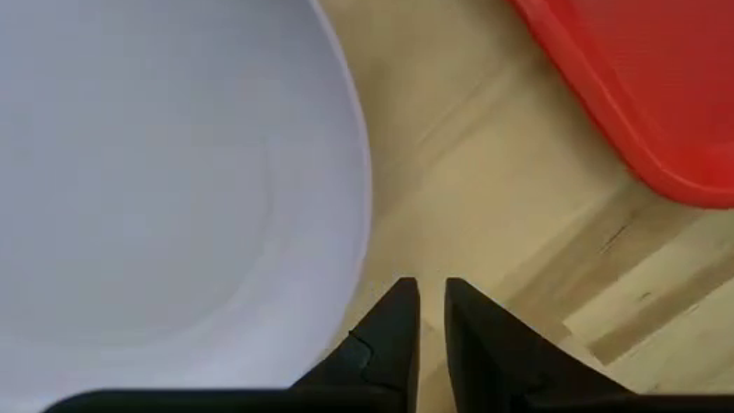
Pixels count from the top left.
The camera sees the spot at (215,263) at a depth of 216 millimeters.
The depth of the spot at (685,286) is 221 millimeters.
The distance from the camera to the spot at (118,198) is 201 millimeters.
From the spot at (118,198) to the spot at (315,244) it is 86 millimeters.
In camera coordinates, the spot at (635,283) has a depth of 220 millimeters.
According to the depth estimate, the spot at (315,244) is 212 millimeters from the camera.
